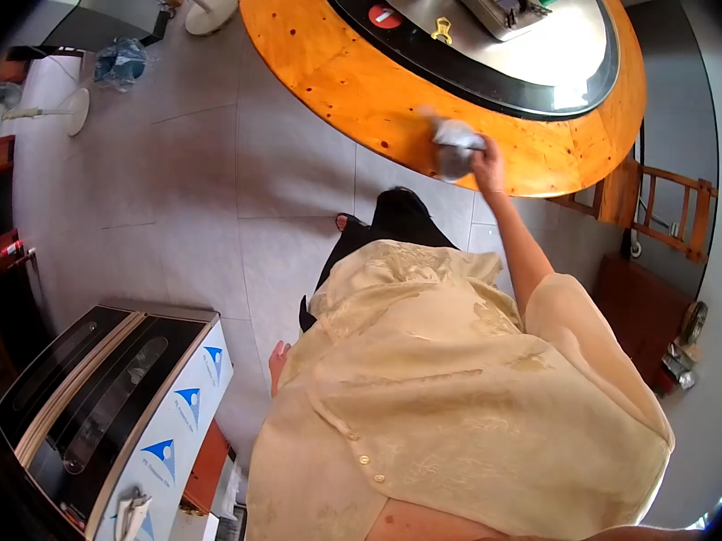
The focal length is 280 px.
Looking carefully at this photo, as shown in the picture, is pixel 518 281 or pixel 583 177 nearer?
pixel 518 281

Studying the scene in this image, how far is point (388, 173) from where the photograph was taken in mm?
1244

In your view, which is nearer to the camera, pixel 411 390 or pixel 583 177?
pixel 411 390

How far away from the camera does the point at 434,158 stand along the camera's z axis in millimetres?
536

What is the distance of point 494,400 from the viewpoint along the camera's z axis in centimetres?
15.6

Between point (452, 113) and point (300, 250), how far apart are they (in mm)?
989

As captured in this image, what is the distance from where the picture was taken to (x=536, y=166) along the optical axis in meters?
0.56

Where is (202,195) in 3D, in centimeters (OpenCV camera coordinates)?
(-83.1, -38.8, 124.3)

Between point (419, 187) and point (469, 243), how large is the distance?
39.3cm

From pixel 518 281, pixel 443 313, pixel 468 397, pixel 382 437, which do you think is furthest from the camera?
pixel 518 281

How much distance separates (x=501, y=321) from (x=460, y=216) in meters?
1.17

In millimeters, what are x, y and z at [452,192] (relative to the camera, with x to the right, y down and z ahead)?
(453, -389, 1299)

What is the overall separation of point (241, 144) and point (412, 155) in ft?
3.25

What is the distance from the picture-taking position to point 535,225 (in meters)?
1.34

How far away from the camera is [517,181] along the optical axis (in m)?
0.58

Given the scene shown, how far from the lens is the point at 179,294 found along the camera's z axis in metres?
1.40

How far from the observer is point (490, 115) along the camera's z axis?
51.1 cm

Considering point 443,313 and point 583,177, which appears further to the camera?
point 583,177

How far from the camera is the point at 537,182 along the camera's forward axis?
0.58 meters

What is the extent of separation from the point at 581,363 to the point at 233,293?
1.55 m

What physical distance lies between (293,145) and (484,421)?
1.28m

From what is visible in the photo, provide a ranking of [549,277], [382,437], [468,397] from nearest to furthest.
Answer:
1. [468,397]
2. [382,437]
3. [549,277]

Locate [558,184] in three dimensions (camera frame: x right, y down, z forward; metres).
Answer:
(0.521, -0.227, 0.573)
